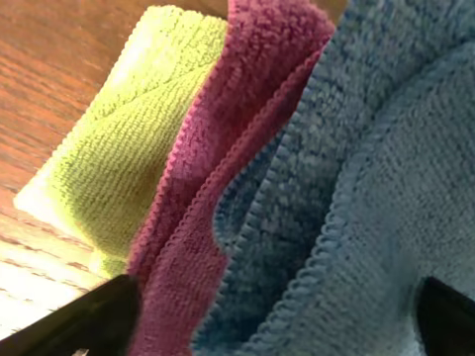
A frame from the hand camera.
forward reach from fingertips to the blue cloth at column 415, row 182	0.9 centimeters
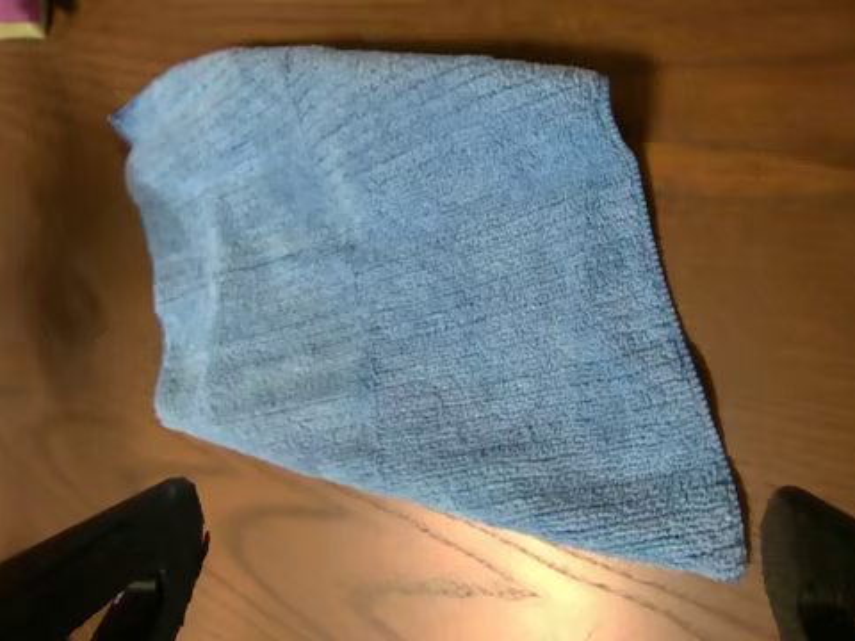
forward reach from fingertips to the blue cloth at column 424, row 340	17.1 centimeters
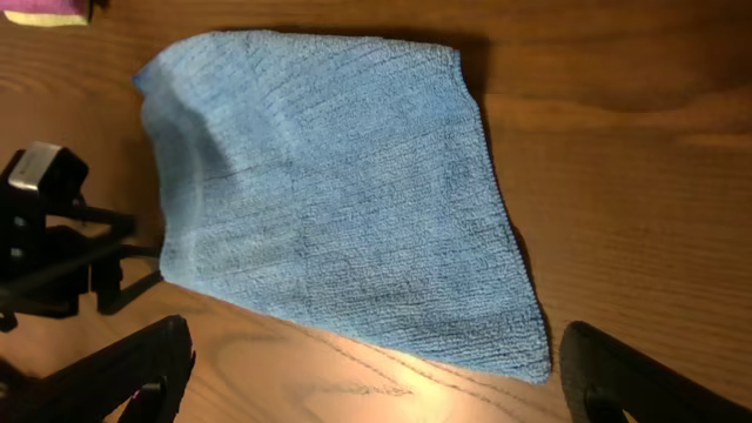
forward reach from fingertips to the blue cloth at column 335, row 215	17.4 centimeters
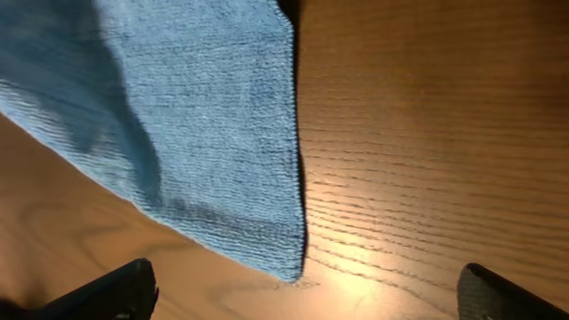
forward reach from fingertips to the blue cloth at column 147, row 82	16.5 centimeters
